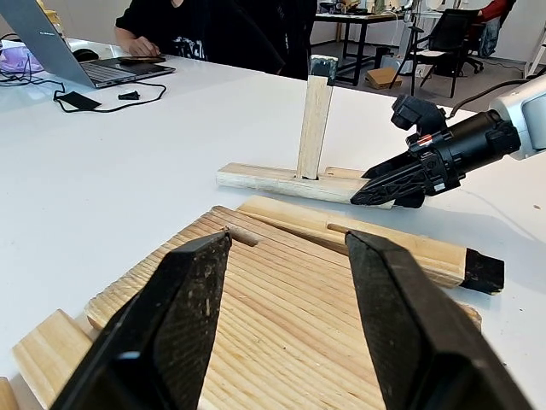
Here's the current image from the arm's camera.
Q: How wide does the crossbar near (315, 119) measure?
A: A gripper closing on the crossbar near (315, 119) needs an opening of about 25 millimetres.
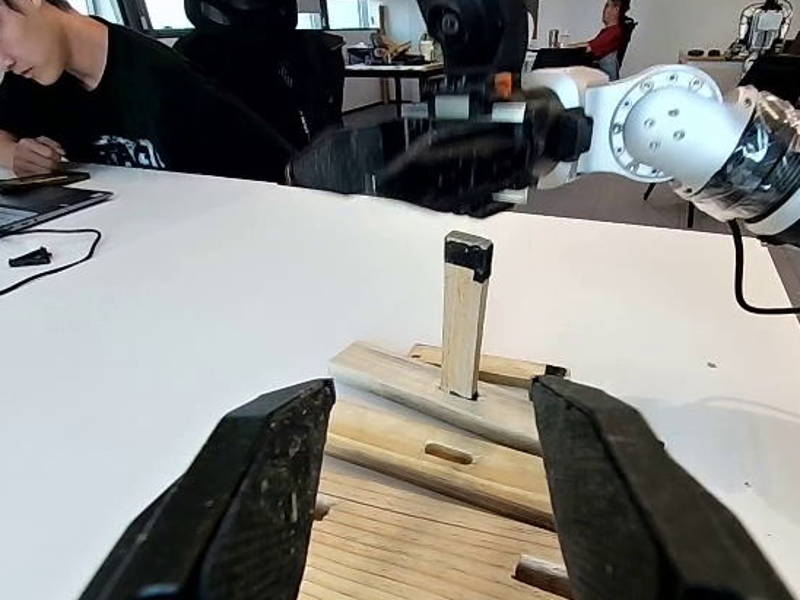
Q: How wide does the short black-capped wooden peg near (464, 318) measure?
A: A gripper closing on the short black-capped wooden peg near (464, 318) needs an opening of about 25 millimetres.
